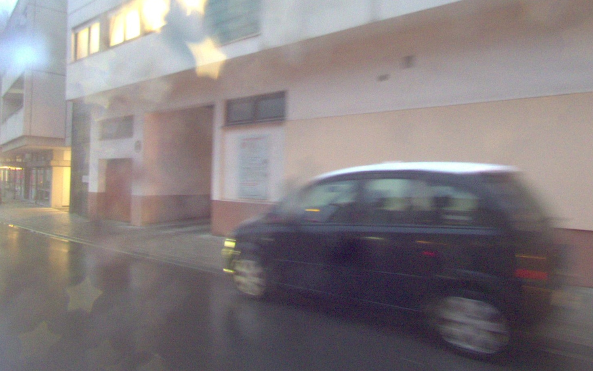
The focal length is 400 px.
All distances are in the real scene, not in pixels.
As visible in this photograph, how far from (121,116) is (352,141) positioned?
8934mm

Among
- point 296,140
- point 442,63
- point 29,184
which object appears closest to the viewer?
point 442,63

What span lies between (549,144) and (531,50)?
139 cm

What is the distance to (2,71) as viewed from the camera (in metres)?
27.0

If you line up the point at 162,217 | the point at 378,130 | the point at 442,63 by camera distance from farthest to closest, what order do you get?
the point at 162,217 → the point at 378,130 → the point at 442,63

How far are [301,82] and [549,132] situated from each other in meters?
4.70

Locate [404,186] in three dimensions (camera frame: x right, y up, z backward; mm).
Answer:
(1060, -3, -4021)

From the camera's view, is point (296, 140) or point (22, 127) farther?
point (22, 127)

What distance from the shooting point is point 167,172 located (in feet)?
43.2

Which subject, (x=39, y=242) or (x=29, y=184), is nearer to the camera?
(x=39, y=242)

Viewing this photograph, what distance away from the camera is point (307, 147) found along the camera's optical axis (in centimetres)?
848

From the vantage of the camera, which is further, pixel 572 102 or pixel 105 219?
pixel 105 219

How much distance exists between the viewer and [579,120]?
567 cm

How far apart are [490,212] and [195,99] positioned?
897 centimetres

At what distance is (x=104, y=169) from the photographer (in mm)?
14501

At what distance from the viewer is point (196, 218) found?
14.1m

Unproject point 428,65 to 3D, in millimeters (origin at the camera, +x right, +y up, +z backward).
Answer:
(2279, 2021, -6961)

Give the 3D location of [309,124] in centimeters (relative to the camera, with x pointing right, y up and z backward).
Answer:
(27, 127, -851)

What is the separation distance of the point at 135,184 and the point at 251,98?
5444 mm

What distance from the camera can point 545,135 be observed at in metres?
5.92

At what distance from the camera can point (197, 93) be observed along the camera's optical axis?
10832 mm

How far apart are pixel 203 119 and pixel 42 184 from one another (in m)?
15.6

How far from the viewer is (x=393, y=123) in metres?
7.34
